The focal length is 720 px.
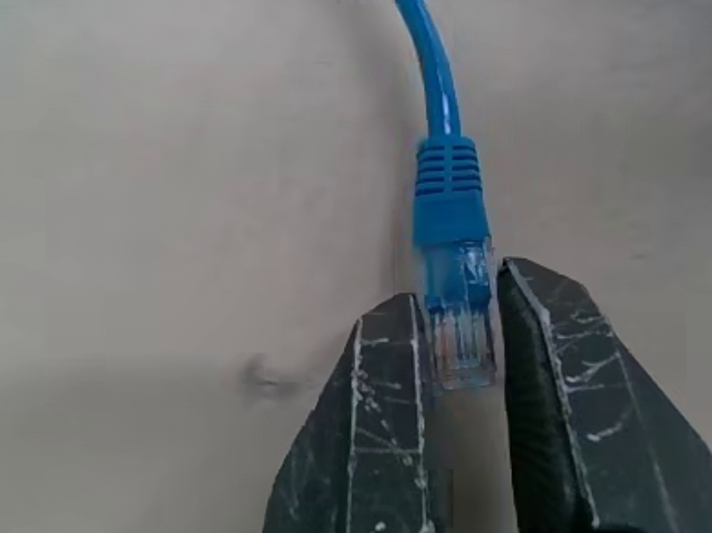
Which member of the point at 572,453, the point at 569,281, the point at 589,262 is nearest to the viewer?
the point at 572,453

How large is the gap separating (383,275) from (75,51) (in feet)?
0.239

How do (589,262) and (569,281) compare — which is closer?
(569,281)

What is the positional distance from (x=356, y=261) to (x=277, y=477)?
5.1 centimetres

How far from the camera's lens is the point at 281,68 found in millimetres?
131

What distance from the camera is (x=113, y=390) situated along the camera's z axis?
4.08 inches

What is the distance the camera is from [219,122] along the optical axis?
126 mm

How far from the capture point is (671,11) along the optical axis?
0.464ft

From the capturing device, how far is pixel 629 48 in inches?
5.29

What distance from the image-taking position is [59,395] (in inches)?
4.07

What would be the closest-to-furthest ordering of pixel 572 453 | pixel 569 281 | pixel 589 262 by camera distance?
pixel 572 453 < pixel 569 281 < pixel 589 262

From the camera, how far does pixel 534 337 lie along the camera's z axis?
76mm

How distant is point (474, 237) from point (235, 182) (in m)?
0.044

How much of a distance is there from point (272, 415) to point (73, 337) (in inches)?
1.27

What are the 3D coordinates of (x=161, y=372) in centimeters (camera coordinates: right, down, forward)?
(-2.8, 1.5, 10.5)

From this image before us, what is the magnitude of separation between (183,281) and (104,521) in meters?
0.036

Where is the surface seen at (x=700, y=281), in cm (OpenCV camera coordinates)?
(5.5, 0.2, 11.1)

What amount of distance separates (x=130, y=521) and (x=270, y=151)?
62 millimetres

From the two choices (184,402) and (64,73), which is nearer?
(184,402)

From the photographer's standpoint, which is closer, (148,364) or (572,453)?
(572,453)

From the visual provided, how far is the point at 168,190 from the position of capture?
12.0 cm

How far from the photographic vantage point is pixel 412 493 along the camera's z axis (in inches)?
2.42

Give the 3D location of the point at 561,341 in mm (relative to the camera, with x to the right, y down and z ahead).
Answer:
(21, 8, 74)
